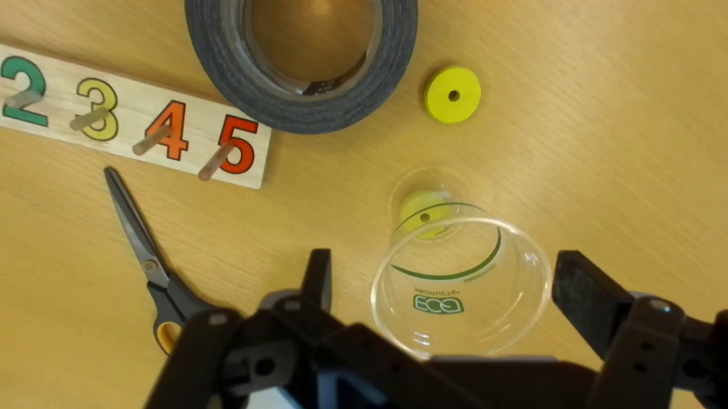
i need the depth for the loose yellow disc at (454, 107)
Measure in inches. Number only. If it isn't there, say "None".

10.7

